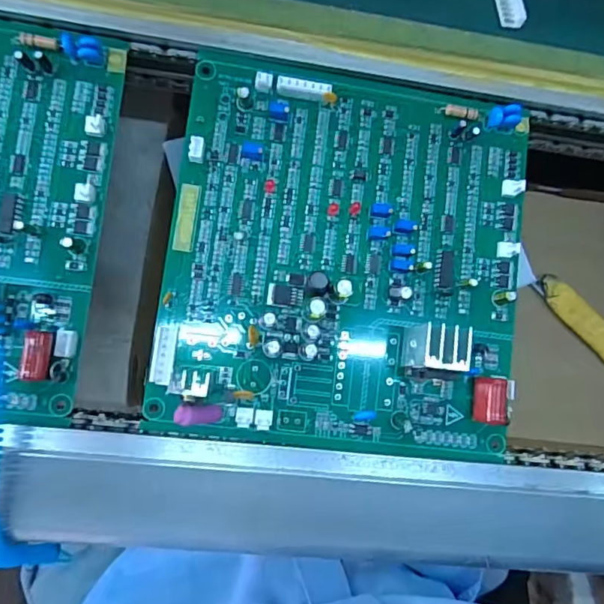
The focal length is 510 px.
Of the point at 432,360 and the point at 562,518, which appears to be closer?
the point at 432,360

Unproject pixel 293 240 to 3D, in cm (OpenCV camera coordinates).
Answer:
(-0.4, -3.1, 25.6)

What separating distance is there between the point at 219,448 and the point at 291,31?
0.677 feet

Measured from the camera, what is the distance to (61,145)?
250mm

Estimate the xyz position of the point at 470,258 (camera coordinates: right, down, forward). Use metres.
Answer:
(0.088, -0.023, 0.262)

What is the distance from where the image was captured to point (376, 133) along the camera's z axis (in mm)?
264

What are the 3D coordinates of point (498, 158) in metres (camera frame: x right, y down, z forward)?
(0.105, -0.077, 0.269)

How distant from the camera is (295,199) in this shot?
0.844 feet

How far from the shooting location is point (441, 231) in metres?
0.263

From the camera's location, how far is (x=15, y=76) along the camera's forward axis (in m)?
0.251

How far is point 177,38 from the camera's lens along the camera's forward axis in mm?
259

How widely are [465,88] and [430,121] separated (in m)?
0.029

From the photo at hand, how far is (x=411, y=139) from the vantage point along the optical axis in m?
0.265

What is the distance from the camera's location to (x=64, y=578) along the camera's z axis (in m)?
0.405

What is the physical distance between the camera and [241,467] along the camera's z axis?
0.234m

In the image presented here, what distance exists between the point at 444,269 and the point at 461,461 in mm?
95

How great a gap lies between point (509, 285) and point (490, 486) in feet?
0.332

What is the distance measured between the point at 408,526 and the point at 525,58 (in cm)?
24.1

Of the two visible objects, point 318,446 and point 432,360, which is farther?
point 318,446

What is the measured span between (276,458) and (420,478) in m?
0.069

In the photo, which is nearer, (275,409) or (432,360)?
(432,360)
